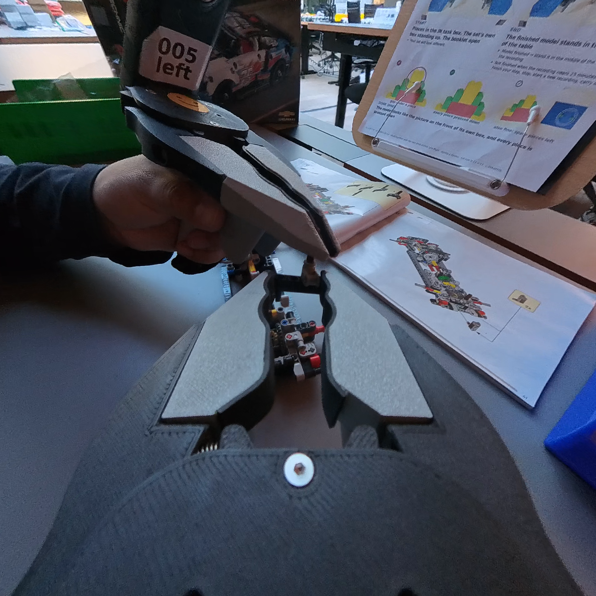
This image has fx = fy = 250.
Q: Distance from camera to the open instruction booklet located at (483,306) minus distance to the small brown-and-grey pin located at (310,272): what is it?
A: approx. 13.6 cm
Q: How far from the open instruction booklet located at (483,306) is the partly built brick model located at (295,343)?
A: approx. 22.1 cm
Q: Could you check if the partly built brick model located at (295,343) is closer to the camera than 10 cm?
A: no
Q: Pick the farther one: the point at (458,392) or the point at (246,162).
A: the point at (246,162)
